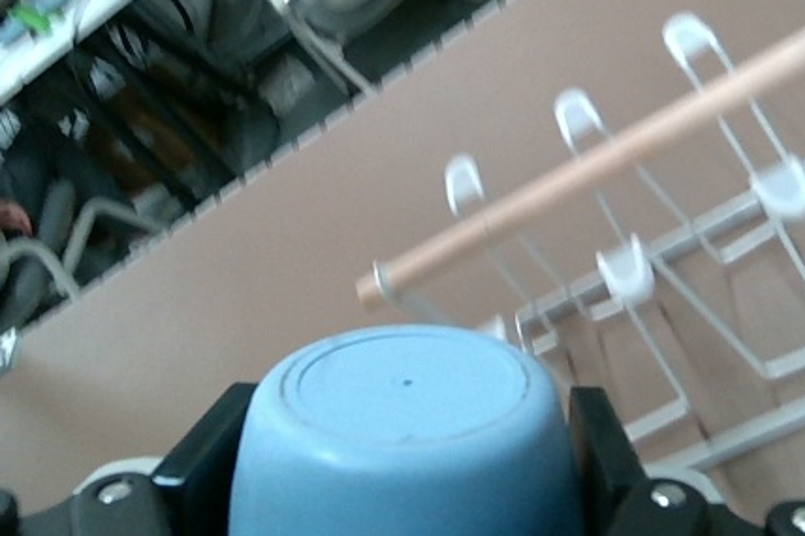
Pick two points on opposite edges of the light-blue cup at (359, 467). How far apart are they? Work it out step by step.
True span: about 5.5 cm
Opposite edges: (237, 467), (572, 467)
Span in pixels = 572 - 237 = 335 px
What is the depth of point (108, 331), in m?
0.797
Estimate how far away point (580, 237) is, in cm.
51.3
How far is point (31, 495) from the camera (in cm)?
69.8
